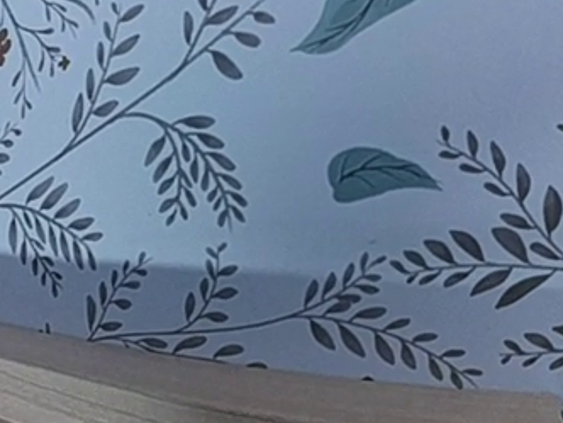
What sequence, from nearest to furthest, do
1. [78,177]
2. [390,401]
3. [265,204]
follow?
[390,401], [265,204], [78,177]

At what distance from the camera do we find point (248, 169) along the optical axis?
0.131 metres

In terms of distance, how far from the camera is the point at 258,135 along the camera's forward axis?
0.130m

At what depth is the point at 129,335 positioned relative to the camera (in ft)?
0.481

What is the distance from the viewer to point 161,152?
0.459 feet

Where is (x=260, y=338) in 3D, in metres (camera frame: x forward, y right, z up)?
(0.131, -0.005, -0.029)

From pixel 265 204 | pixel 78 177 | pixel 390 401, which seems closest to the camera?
pixel 390 401

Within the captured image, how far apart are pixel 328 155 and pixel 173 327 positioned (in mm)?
58

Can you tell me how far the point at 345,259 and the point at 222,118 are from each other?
0.043m

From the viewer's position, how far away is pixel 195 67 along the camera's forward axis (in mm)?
135

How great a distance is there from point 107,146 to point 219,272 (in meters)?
0.046

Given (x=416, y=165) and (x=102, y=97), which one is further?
(x=102, y=97)

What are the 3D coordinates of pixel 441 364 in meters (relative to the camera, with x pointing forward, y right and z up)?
(0.115, 0.033, -0.032)

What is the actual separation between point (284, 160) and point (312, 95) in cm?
1.5

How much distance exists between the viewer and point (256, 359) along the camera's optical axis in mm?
132

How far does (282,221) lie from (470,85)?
50 mm

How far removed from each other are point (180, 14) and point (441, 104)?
6.8 cm

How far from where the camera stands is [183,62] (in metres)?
0.137

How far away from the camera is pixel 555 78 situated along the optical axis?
104 millimetres

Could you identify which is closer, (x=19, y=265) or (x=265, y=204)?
(x=265, y=204)

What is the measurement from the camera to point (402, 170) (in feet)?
0.384

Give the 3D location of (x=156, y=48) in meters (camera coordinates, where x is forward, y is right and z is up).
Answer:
(0.140, -0.032, 0.041)
